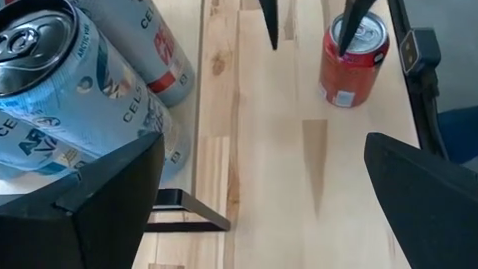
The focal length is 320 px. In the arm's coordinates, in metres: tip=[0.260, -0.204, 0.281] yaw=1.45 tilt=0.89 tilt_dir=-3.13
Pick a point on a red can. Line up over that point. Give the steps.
Red can: at (353, 61)
Where the gripper would land: (291, 240)
Error right in the picture ≈ 0.076 m
Error up in the picture ≈ 0.151 m
Picture right, in the arm's axes = (cos(yaw), sin(yaw)) = (cos(1.45), sin(1.45)) = (0.121, 0.993)
Picture up, in the arm's axes = (-sin(yaw), cos(yaw)) = (-0.993, 0.121)
Move = error right * picture right + error up * picture up = 0.076 * (0.121, 0.993) + 0.151 * (-0.993, 0.121) = (-0.141, 0.094) m
Target = tip + move = (0.260, -0.204) + (-0.141, 0.094) = (0.119, -0.110) m
Distance to move = sqrt((-0.141)^2 + 0.094^2) = 0.169 m
Already lined up (within 0.02 m)? 0.169 >= 0.02, so no
